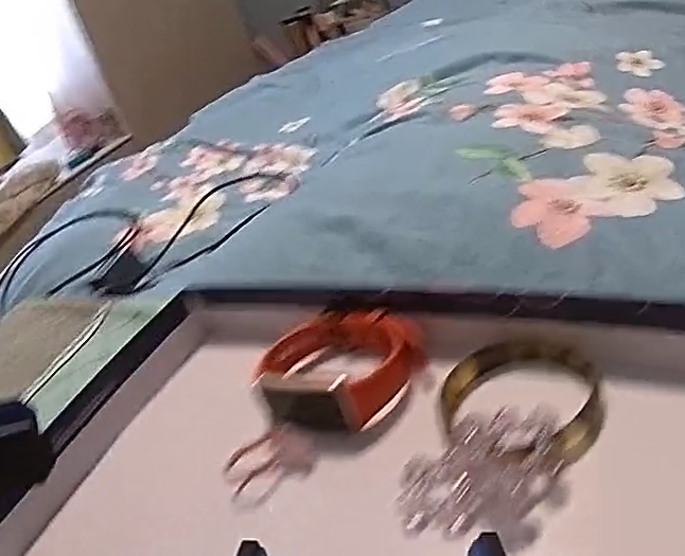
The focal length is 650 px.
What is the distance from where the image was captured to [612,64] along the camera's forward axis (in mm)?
754

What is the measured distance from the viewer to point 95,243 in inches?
34.90

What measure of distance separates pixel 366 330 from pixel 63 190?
7.502ft

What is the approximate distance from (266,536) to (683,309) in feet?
0.576

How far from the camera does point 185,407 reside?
1.025ft

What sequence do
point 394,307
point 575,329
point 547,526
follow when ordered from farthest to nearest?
point 394,307 > point 575,329 > point 547,526

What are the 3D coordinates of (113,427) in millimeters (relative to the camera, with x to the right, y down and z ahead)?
(-116, 72, 309)

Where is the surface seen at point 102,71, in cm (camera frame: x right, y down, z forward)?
(-93.5, -84.5, 236.8)

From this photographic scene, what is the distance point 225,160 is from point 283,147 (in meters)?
0.103

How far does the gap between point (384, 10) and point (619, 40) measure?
183.2cm

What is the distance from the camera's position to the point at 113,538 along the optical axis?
0.814 ft

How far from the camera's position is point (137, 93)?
250.6 centimetres

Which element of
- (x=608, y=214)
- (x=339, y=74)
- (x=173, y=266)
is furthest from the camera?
(x=339, y=74)

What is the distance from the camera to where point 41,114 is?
100.68 inches

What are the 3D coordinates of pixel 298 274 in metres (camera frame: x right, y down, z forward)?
(-0.036, -0.003, 0.539)

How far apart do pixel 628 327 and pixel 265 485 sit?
15.4cm

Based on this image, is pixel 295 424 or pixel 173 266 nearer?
pixel 295 424

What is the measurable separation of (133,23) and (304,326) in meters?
2.560

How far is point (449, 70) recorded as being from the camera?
2.835 feet

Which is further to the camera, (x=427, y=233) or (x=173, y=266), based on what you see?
(x=173, y=266)

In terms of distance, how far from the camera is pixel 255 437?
274mm

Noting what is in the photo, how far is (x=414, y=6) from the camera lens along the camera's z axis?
165.2cm

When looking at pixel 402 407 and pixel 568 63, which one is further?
pixel 568 63
